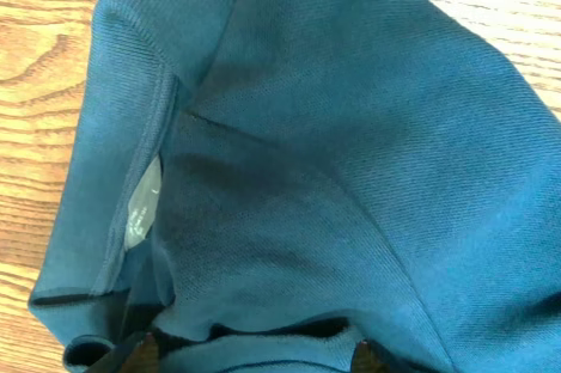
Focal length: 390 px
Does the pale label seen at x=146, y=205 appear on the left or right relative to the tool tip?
Left
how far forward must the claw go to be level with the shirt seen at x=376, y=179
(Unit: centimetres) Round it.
7 cm
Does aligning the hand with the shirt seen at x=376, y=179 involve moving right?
Yep
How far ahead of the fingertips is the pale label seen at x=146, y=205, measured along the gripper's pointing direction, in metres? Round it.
0.09 m
